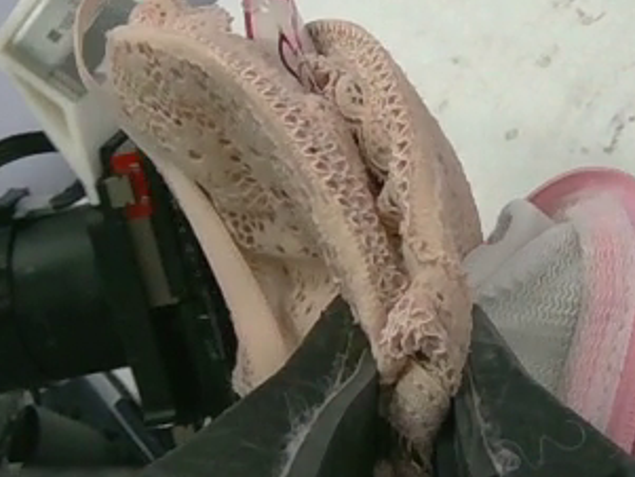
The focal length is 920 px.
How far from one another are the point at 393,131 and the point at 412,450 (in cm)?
4.3

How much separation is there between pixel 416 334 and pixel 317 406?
1.6cm

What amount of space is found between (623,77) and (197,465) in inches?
15.89

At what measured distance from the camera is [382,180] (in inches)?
4.87

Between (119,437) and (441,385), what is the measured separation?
1.551ft

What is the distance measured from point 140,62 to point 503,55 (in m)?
0.386

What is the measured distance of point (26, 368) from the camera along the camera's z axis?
1.004 ft

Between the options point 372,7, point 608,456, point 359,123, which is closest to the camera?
point 608,456

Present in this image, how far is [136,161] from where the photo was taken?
273 millimetres

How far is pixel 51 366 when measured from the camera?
305mm

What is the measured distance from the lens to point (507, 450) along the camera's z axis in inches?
3.27

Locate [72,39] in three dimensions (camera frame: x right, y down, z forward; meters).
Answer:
(-0.067, -0.055, 0.261)

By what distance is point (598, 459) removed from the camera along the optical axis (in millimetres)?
82

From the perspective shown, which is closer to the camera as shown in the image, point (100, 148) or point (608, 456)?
point (608, 456)

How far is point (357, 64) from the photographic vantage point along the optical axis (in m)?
0.133

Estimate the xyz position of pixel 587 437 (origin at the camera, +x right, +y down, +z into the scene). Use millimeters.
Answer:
(26, 19, 86)

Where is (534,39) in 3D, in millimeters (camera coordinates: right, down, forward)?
(120, -110, 492)

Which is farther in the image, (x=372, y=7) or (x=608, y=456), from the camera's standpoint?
(x=372, y=7)

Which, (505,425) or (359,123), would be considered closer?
(505,425)

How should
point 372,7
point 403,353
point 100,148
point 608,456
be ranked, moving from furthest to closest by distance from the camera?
point 372,7 → point 100,148 → point 403,353 → point 608,456

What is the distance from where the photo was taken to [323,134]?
124mm

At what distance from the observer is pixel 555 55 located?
47.6 centimetres

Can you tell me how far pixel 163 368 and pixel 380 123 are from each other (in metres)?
0.181
